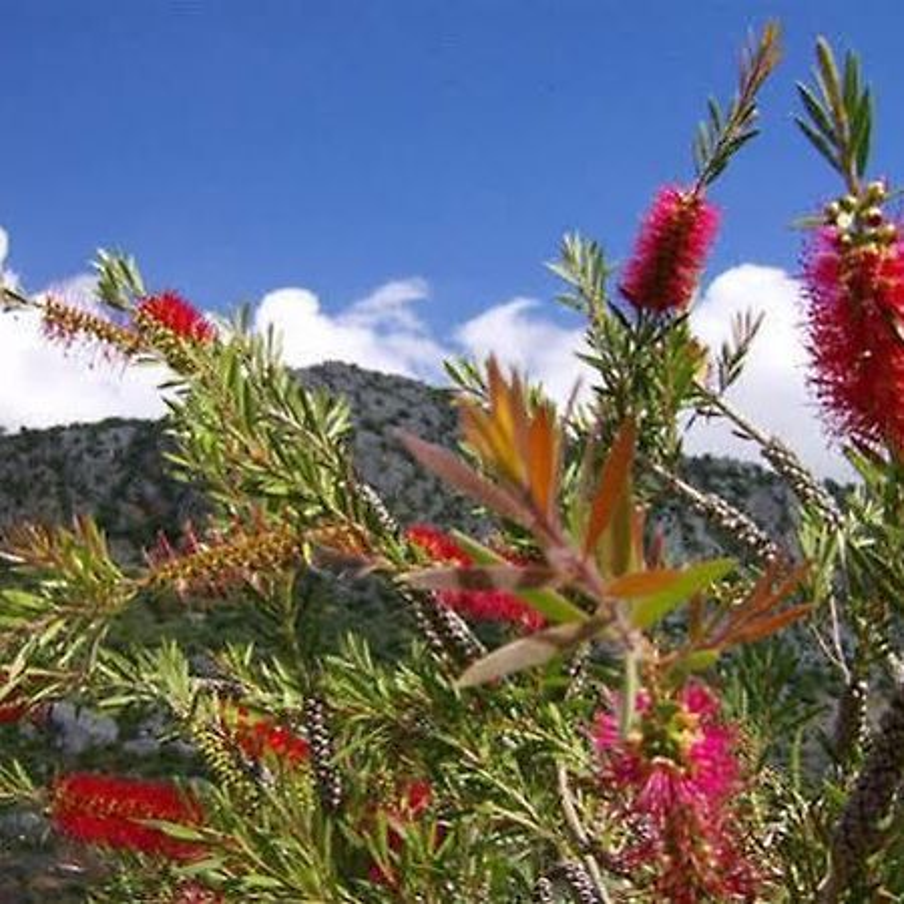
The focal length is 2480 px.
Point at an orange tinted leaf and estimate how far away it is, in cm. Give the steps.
Location: (611, 485)
Opposite edges: (585, 555), (631, 422)
Size in the image = sqrt((631 - 585)^2 + (555 - 422)^2) = 141 px
Physical size ≈ 4.3 cm
Depth = focal length * physical size / size in the image = 2480 * 4.3 / 141 = 75.6 cm
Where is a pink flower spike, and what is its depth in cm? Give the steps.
Location: (669, 252)
Opposite edges: (647, 310), (694, 191)
Size in the image = sqrt((694 - 647)^2 + (310 - 191)^2) = 128 px
Physical size ≈ 7.1 cm
Depth = focal length * physical size / size in the image = 2480 * 7.1 / 128 = 137.6 cm
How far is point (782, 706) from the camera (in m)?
1.458
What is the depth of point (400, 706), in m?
1.500
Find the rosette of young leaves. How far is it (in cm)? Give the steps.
Location: (565, 545)
Opposite edges: (465, 404), (641, 657)
Size in the image = sqrt((641 - 465)^2 + (657 - 404)^2) = 308 px
Physical size ≈ 9.4 cm
Depth = focal length * physical size / size in the image = 2480 * 9.4 / 308 = 75.7 cm
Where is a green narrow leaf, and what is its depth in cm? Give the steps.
Location: (529, 651)
Opposite edges: (457, 682), (603, 623)
Size in the image = sqrt((603 - 457)^2 + (682 - 623)^2) = 157 px
Physical size ≈ 4.8 cm
Depth = focal length * physical size / size in the image = 2480 * 4.8 / 157 = 75.8 cm
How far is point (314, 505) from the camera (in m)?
1.316
